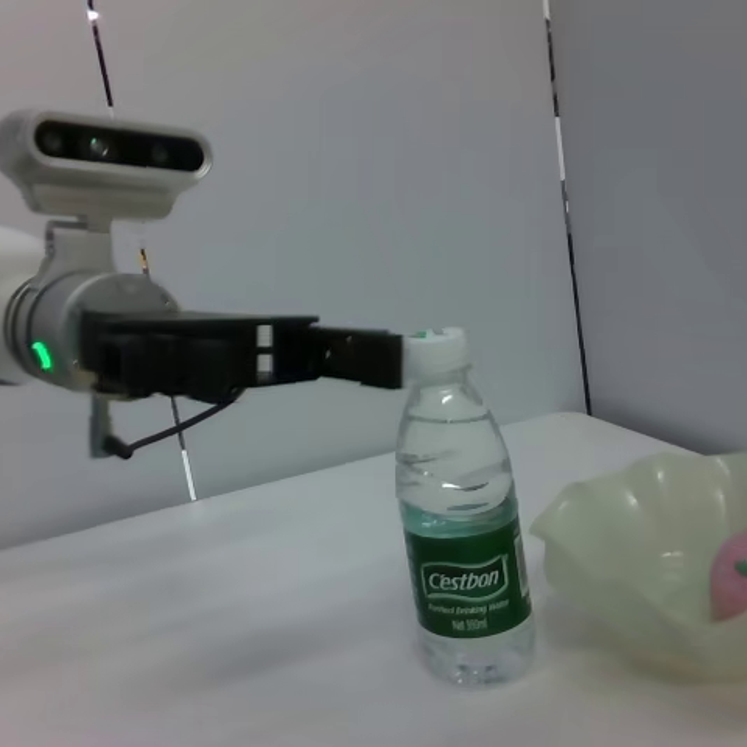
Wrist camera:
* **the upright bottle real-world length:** 179 mm
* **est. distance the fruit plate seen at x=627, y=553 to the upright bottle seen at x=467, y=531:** 145 mm
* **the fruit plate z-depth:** 553 mm
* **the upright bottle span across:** 58 mm
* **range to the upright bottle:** 456 mm
